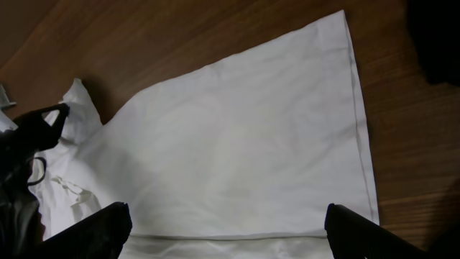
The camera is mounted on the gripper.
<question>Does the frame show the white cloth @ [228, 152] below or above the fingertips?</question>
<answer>above</answer>
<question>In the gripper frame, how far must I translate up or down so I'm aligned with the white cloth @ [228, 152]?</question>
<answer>down: 3.6 inches</answer>
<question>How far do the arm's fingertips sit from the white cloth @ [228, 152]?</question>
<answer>approx 8.9 inches</answer>
